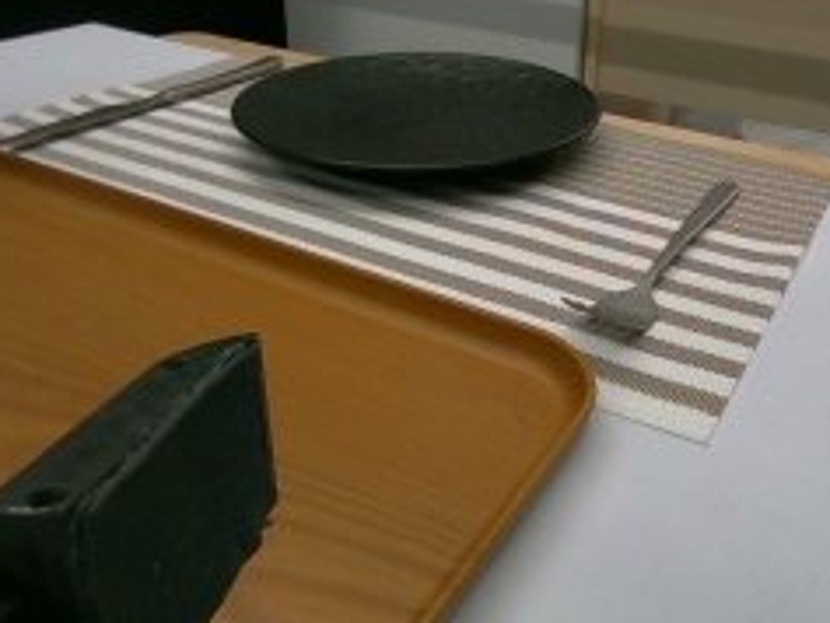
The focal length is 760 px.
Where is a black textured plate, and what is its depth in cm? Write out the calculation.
Position in the image: (386, 113)
Endpoints: (232, 113), (597, 113)
Size in pixels = 597 - 232 = 365 px
Physical size ≈ 20.0 cm
Depth = focal length · physical size / size in pixels = 760 · 20.0 / 365 = 41.6 cm
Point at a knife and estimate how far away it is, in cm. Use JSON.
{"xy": [96, 120], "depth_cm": 44.6}
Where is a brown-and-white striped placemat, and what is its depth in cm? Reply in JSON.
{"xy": [523, 239], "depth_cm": 34.5}
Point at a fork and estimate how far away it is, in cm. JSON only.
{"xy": [628, 309], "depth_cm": 29.5}
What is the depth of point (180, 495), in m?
0.07
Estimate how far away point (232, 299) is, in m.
0.29
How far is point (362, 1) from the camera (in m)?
1.66
